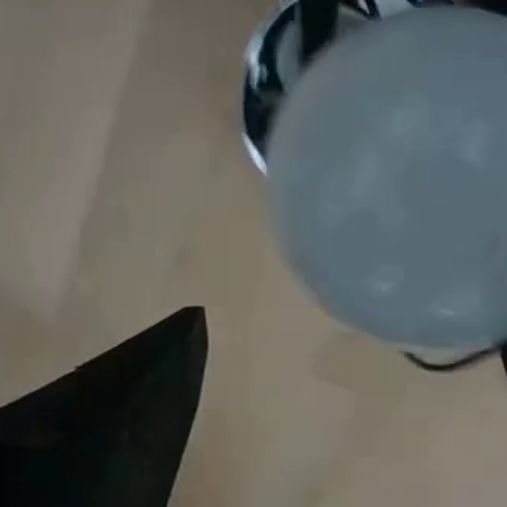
Give the distance from the end effector fingertips to the frosted globe seen at (445, 159). Report lengths in centimetres.
Answer: That's about 4.4 cm.
